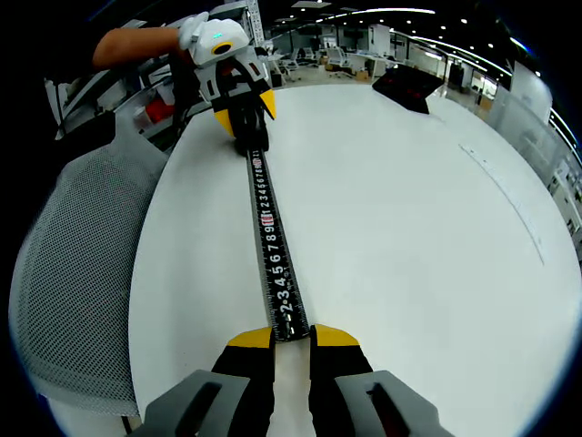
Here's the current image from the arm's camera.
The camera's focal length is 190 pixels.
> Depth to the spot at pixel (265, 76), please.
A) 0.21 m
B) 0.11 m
A)
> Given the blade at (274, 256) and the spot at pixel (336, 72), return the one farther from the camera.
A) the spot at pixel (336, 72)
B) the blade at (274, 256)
A)
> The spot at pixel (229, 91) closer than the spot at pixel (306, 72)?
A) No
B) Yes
B)
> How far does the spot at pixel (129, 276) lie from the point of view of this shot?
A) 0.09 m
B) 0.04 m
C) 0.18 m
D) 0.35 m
C)
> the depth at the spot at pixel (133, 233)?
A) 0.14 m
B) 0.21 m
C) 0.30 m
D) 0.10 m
B)
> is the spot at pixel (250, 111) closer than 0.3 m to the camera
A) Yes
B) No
A)
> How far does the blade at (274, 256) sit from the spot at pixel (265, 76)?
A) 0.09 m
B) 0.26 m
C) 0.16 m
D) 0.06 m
B)
